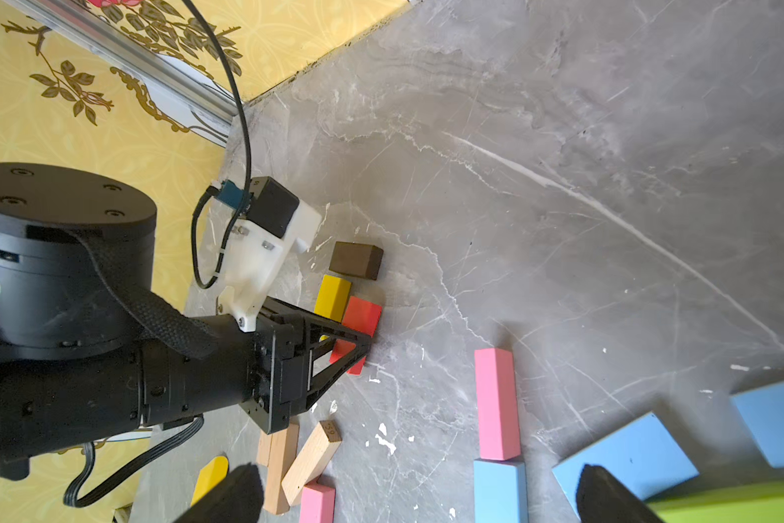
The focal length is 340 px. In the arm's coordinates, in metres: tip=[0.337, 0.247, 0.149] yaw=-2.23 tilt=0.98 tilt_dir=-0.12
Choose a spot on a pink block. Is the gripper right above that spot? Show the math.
Pink block: pixel (499, 438)
Where the gripper would land: (557, 448)
Gap right in the picture ≈ -0.024 m
Gap up in the picture ≈ 0.005 m
Picture right, in the arm's axes = (cos(yaw), sin(yaw)) = (cos(-2.23), sin(-2.23)) = (-0.612, -0.790)
Picture up, in the arm's axes = (-sin(yaw), cos(yaw)) = (0.790, -0.612)
Move = gap right × picture right + gap up × picture up = -0.024 × (-0.612, -0.790) + 0.005 × (0.790, -0.612) = (0.019, 0.016) m
New position = tip + move = (0.337, 0.247) + (0.019, 0.016) = (0.356, 0.263) m
Length of the move = √(0.019² + 0.016²) = 0.025 m
Lined up (within 0.02 m)? 0.025 ≥ 0.02, so no
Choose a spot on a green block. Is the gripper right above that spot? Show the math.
Green block: pixel (762, 515)
Where the gripper would land: (557, 448)
Gap right in the picture ≈ 0.081 m
Gap up in the picture ≈ -0.016 m
Picture right, in the arm's axes = (cos(yaw), sin(yaw)) = (cos(-2.23), sin(-2.23)) = (-0.612, -0.790)
Picture up, in the arm's axes = (-sin(yaw), cos(yaw)) = (0.790, -0.612)
Move = gap right × picture right + gap up × picture up = 0.081 × (-0.612, -0.790) + (-0.016) × (0.790, -0.612) = (-0.062, -0.054) m
New position = tip + move = (0.337, 0.247) + (-0.062, -0.054) = (0.275, 0.193) m
Length of the move = √((-0.062)² + (-0.054)²) = 0.082 m
Lined up (within 0.02 m)? 0.082 ≥ 0.02, so no
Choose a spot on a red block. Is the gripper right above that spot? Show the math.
Red block: pixel (363, 313)
Where the gripper would land: (557, 448)
Gap right in the picture ≈ -0.150 m
Gap up in the picture ≈ 0.097 m
Picture right, in the arm's axes = (cos(yaw), sin(yaw)) = (cos(-2.23), sin(-2.23)) = (-0.612, -0.790)
Picture up, in the arm's axes = (-sin(yaw), cos(yaw)) = (0.790, -0.612)
Move = gap right × picture right + gap up × picture up = -0.150 × (-0.612, -0.790) + 0.097 × (0.790, -0.612) = (0.168, 0.059) m
New position = tip + move = (0.337, 0.247) + (0.168, 0.059) = (0.505, 0.306) m
Length of the move = √(0.168² + 0.059²) = 0.178 m
Lined up (within 0.02 m)? 0.178 ≥ 0.02, so no
